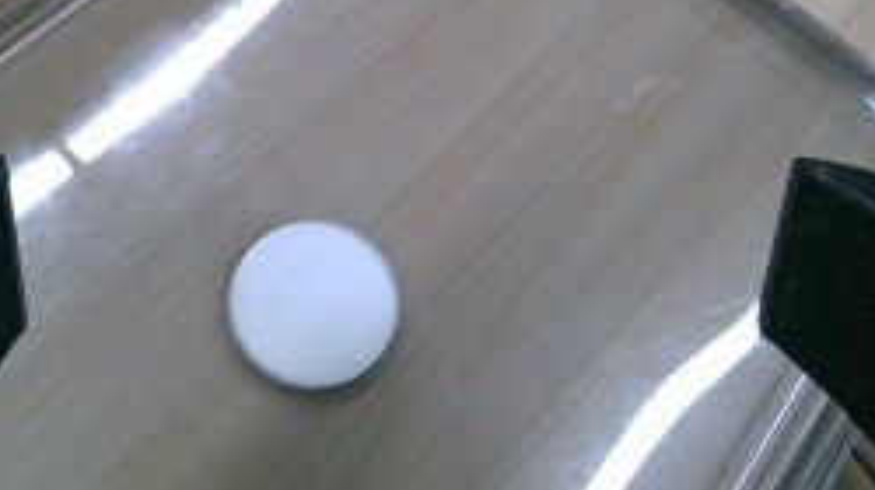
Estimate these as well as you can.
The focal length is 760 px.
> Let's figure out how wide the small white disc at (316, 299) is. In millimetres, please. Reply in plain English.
The width of the small white disc at (316, 299) is 35 millimetres.
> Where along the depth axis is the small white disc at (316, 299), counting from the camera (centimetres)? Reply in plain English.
The z-distance from the camera to the small white disc at (316, 299) is 16 centimetres.
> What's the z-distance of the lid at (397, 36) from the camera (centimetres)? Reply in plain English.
The camera sees the lid at (397, 36) at a depth of 19 centimetres.
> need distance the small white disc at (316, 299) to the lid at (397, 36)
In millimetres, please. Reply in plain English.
The straight-line distance between the small white disc at (316, 299) and the lid at (397, 36) is 72 millimetres.
